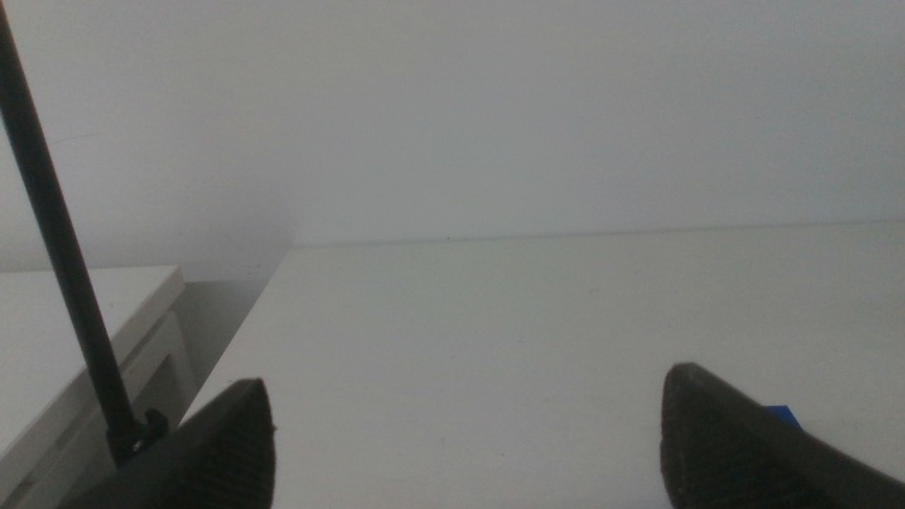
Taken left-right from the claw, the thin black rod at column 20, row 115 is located 26.1 centimeters left.
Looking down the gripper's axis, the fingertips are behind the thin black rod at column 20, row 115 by 29.1 centimeters.
